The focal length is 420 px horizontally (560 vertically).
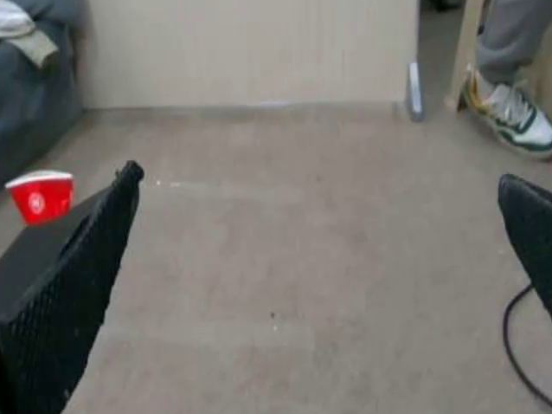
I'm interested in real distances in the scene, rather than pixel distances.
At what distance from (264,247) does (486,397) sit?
47.8cm

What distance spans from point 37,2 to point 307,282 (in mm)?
1063

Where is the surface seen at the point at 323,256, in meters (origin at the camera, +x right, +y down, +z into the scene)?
(0.101, 0.078, 0.882)

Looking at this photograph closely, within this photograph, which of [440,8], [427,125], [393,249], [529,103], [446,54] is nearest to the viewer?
[393,249]

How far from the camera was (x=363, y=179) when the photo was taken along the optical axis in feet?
3.546

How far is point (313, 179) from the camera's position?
1.102 m

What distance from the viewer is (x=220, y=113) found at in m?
1.447

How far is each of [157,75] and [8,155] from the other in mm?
490

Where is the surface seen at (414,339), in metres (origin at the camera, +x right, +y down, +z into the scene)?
(0.235, 0.167, 0.709)

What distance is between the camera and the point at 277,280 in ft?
2.780

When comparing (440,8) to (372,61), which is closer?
(372,61)

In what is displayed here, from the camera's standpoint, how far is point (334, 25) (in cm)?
131.4

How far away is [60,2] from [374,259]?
1129 millimetres

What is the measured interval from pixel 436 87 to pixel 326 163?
56.8 cm

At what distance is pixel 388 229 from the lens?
92.8cm

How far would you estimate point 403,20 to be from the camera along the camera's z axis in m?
1.276

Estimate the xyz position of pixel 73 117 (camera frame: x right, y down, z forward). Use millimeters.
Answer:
(-688, -231, 1461)

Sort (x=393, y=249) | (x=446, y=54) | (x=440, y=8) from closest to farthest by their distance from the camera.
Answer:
(x=393, y=249)
(x=446, y=54)
(x=440, y=8)

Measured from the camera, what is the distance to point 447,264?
2.721 feet

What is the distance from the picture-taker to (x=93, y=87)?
1.514 metres

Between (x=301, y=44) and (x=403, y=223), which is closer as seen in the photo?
(x=403, y=223)

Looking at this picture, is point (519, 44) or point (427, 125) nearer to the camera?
point (519, 44)

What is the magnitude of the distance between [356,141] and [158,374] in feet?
2.467
